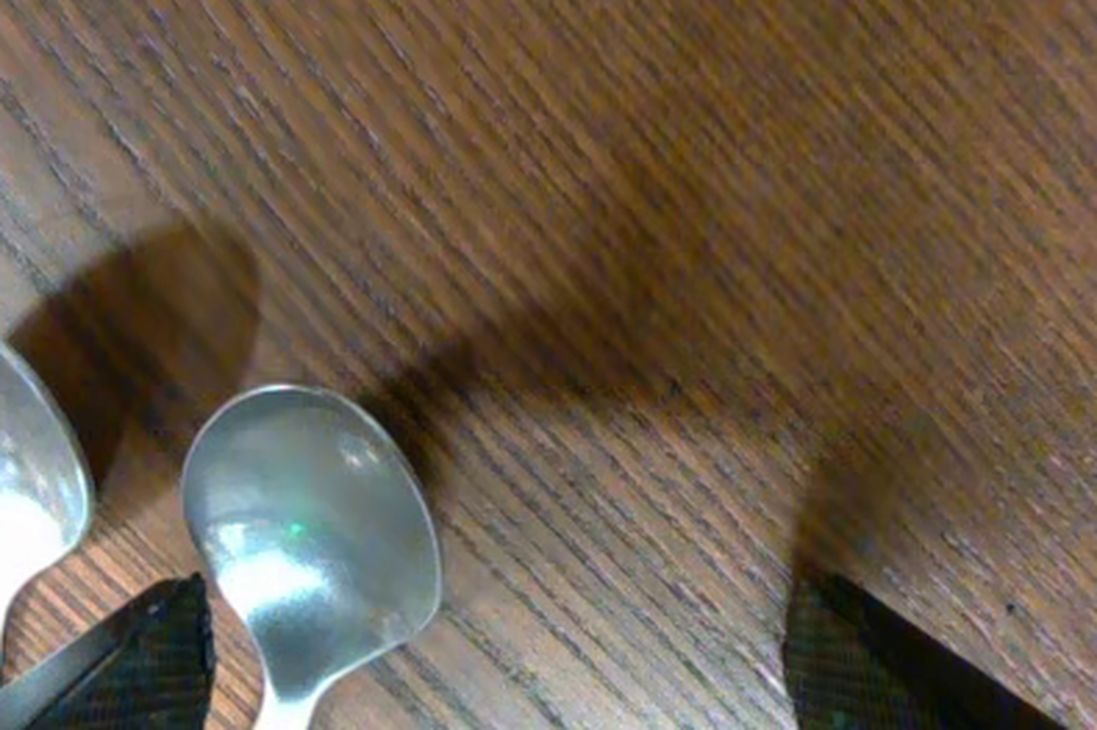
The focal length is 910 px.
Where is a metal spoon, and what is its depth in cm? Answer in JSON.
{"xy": [301, 501], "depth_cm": 9.1}
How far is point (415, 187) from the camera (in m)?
0.094
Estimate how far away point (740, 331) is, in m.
0.094
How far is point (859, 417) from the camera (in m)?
0.094
